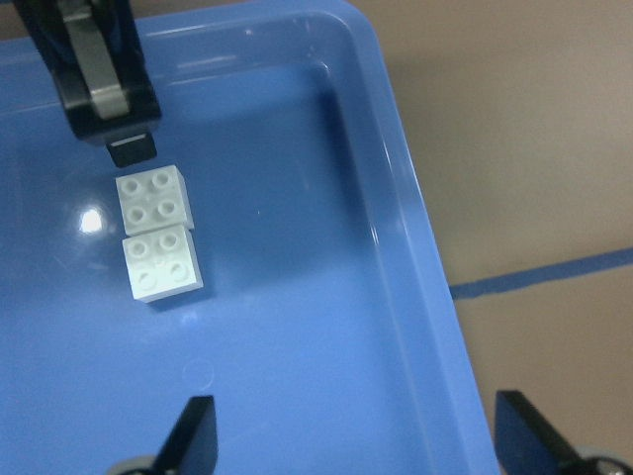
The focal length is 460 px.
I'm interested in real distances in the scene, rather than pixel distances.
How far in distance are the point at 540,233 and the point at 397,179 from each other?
10.0 centimetres

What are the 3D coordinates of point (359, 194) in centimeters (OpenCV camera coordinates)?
(2.4, -2.5, 27.0)

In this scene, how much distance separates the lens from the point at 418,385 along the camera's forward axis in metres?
0.25

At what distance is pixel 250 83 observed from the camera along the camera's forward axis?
285 millimetres

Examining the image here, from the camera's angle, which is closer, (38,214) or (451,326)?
(451,326)

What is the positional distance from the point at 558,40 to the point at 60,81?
0.973ft

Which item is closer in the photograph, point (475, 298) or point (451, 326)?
point (451, 326)

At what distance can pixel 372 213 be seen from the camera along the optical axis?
0.26m

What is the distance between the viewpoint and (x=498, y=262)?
0.889ft

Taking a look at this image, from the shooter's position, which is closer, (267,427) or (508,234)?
(267,427)

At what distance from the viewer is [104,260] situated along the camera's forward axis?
261 millimetres

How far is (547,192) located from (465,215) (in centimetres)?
5.4

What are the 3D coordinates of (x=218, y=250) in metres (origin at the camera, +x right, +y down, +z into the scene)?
(-0.058, 0.008, 0.265)

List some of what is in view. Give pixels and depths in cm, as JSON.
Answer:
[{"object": "blocks", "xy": [156, 230], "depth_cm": 24.7}]

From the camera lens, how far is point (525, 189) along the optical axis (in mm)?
280

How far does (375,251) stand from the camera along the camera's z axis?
0.27 metres

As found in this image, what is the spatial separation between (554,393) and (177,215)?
0.760 feet

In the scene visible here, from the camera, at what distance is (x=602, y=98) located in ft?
0.96
